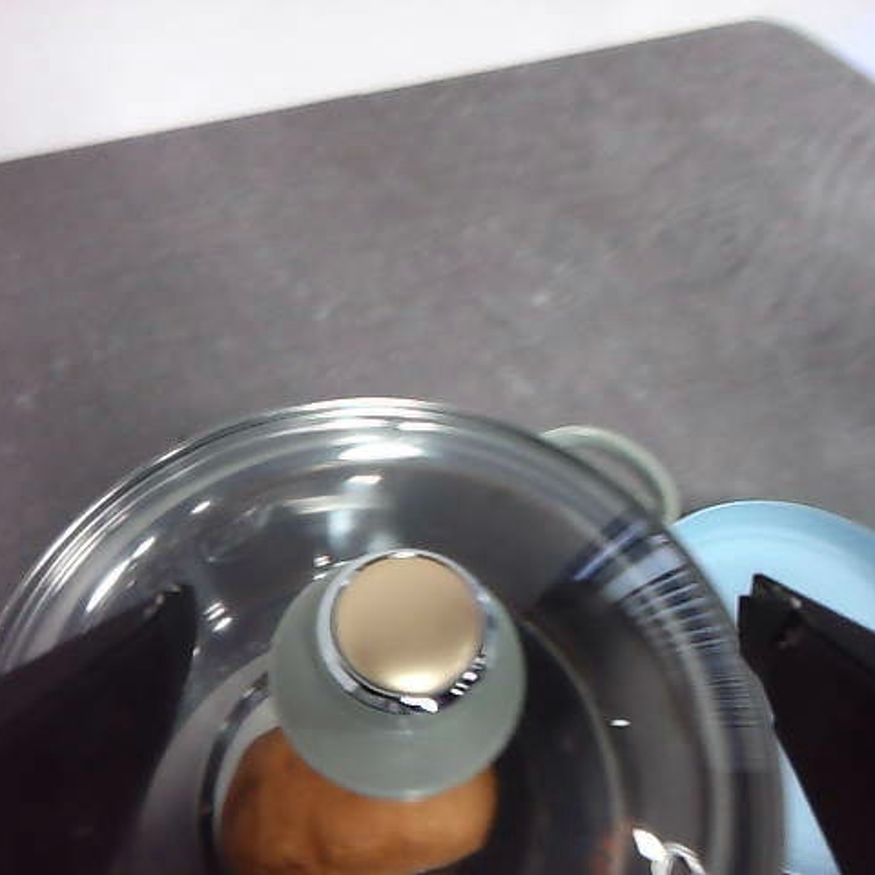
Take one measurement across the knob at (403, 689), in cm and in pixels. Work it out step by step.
Actual span ≈ 6.5 cm
Opposite edges: (342, 566), (452, 786)
Span in pixels = √((452 − 342)² + (786 − 566)²) = 246 px
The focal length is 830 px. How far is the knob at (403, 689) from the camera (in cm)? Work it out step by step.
Distance = focal length × actual span ÷ span in pixels = 830 × 6.5 ÷ 246 = 21.9 cm
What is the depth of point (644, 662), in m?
0.311
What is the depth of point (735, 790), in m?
0.273
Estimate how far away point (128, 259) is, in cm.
55.9
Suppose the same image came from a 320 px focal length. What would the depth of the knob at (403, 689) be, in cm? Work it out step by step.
Distance = focal length × actual span ÷ span in pixels = 320 × 6.5 ÷ 246 = 8.5 cm
